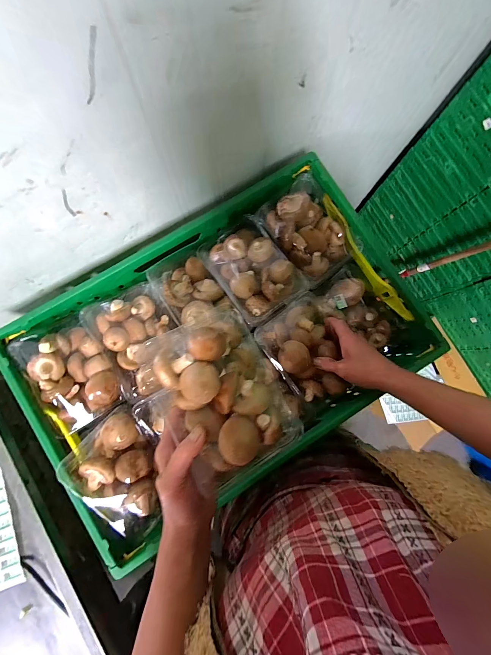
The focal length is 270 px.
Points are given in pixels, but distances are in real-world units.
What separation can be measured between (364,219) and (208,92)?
77.8cm

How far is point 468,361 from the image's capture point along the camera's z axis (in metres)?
0.85

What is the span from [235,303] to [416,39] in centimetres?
47.8

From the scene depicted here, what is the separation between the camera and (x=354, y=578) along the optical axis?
18.3 centimetres

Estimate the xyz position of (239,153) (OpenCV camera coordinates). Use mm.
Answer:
(-9, -270, 420)

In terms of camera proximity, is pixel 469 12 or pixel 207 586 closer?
pixel 207 586

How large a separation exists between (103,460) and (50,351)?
180mm

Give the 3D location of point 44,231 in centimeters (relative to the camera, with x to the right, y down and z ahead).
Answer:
(-26.2, -12.5, 35.2)

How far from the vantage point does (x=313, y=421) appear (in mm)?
444

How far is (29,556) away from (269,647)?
452mm

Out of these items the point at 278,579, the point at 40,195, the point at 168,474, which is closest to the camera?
the point at 278,579

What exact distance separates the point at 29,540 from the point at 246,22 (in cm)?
73.5

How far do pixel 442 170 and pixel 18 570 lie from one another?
114.3cm

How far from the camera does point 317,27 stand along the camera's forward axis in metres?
0.30

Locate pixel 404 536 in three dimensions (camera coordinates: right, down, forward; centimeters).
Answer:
(12.1, 15.9, 20.6)

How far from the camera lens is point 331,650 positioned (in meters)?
0.14

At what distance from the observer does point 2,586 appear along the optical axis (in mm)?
413

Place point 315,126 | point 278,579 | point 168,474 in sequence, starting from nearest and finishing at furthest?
point 278,579 < point 168,474 < point 315,126

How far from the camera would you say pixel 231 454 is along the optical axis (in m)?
0.27

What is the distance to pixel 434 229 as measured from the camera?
0.74m

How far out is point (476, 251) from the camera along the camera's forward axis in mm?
667

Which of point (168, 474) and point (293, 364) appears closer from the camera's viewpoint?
point (168, 474)

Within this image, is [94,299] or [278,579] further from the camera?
[94,299]
